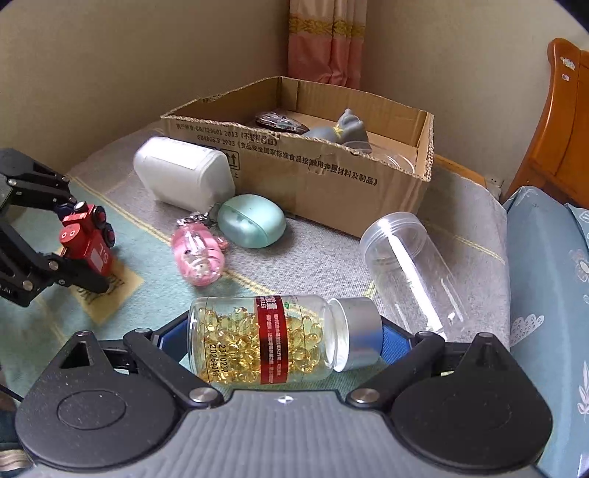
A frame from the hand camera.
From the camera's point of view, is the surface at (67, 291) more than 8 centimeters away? Yep
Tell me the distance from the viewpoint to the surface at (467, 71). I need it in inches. Around 26.3 inches
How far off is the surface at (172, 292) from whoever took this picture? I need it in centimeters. Around 19.0 centimeters
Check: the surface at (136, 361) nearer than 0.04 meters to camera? Nope
